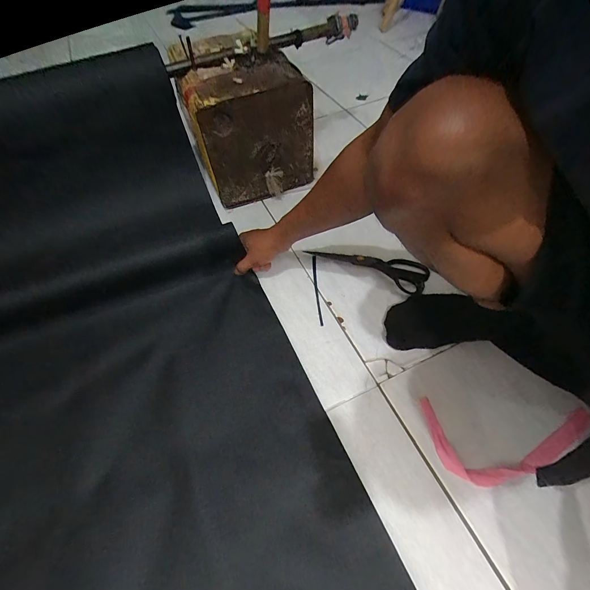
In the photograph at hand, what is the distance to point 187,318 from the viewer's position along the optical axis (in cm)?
59.0

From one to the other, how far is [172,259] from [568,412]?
0.676m

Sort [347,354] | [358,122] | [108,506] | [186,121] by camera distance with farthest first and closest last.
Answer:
[358,122] > [186,121] > [347,354] > [108,506]

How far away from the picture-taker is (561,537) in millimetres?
394

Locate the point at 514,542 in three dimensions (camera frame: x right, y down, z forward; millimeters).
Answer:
(271, 305, 397)

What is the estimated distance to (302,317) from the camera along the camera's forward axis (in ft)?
1.945

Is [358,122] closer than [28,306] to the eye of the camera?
No

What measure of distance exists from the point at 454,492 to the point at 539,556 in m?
0.105

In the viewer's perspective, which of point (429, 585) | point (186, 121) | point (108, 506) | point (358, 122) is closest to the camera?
point (429, 585)

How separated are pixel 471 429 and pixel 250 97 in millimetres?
672

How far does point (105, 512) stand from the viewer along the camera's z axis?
1.381ft

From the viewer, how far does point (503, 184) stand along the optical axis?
230 mm

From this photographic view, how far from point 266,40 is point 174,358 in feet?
2.284

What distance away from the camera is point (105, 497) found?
43.0 cm

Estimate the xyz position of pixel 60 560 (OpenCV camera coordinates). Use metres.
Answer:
(-0.288, 0.327, 0.397)

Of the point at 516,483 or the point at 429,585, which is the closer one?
the point at 429,585

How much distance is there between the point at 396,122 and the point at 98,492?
0.561m

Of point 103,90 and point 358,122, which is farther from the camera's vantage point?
point 358,122

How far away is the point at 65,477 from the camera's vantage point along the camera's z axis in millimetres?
446

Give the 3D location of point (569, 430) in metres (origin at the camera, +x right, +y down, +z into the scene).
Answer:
(0.386, 0.191, 0.453)

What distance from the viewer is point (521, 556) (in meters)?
0.389

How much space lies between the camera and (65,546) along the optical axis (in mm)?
404

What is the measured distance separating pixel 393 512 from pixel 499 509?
13.6cm
